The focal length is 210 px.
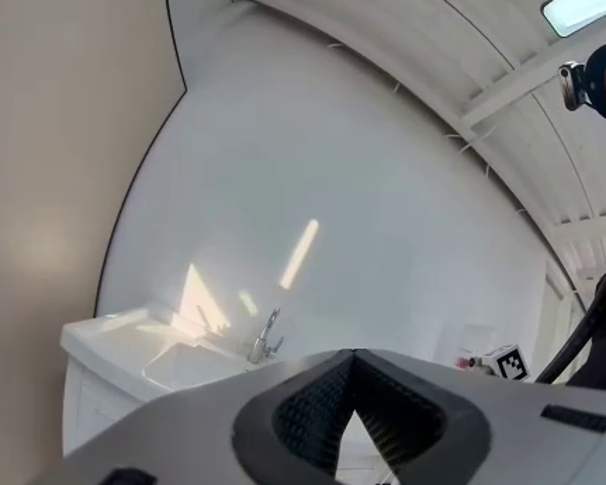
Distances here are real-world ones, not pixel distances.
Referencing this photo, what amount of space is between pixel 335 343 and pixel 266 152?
1036 millimetres

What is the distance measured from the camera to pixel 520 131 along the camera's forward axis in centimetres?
106.5

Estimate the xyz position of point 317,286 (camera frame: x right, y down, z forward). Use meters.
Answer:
(0.064, 0.212, 1.025)

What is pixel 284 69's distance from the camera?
3.897 ft

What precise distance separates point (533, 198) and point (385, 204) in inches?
75.60

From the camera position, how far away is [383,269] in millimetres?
1110

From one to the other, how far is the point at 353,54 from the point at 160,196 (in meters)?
1.679

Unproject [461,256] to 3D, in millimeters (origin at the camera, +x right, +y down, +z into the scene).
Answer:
(1137, 100, 1259)

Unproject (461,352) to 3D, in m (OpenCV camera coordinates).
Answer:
(0.842, 0.616, 0.871)

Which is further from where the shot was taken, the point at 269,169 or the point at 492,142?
the point at 492,142

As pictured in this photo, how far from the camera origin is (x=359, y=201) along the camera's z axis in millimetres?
1144

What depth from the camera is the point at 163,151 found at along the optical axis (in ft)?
3.195

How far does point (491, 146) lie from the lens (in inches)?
50.88

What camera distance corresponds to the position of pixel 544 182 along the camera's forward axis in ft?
3.990

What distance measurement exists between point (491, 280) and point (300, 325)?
1595 millimetres

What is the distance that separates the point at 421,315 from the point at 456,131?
1554 mm

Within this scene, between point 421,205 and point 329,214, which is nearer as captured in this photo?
point 329,214

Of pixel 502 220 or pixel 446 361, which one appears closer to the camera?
pixel 446 361

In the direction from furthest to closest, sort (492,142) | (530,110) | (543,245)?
1. (543,245)
2. (492,142)
3. (530,110)

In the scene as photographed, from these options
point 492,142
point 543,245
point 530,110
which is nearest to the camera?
point 530,110

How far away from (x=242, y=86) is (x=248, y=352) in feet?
4.591

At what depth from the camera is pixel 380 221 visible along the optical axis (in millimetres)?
1154

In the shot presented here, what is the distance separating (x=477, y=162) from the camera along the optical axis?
1.485 m
